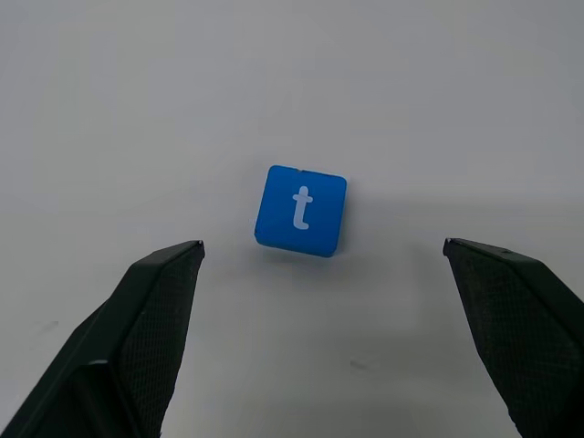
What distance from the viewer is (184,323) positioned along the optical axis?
0.284 feet

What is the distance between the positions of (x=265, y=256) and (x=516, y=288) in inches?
3.55

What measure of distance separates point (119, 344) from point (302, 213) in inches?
3.48

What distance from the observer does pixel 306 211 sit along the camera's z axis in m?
0.137

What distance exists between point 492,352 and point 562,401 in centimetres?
1.9

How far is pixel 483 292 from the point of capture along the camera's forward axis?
0.084 meters

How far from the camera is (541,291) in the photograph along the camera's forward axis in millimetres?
67

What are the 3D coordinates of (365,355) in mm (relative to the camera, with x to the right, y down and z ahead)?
(27, 47, 124)

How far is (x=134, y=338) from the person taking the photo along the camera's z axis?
61mm

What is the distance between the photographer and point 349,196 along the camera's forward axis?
15.3cm

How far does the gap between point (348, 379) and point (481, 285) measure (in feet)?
0.187

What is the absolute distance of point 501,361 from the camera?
7.5 cm

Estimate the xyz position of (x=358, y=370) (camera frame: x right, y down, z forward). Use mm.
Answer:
(24, 51, 120)

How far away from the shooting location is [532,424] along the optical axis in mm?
66

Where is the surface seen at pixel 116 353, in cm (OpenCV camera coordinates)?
(-2.7, 2.1, 5.7)

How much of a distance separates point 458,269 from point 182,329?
0.241ft

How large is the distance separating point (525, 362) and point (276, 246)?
0.086m

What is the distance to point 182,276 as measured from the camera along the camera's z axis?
8.5 cm
